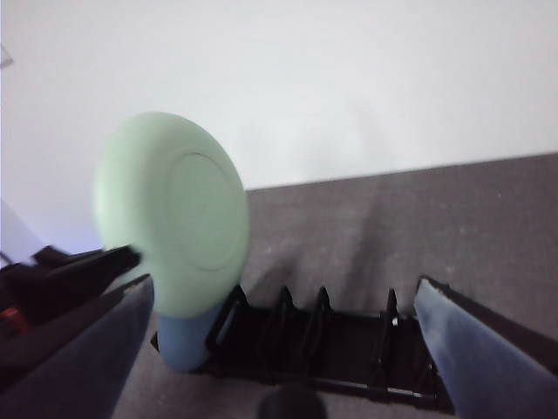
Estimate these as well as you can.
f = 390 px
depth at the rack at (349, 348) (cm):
53
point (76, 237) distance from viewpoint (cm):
143
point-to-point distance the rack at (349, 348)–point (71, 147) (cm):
98
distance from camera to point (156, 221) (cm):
36
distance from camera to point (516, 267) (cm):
55
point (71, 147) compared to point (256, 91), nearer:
point (256, 91)
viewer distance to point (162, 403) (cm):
58
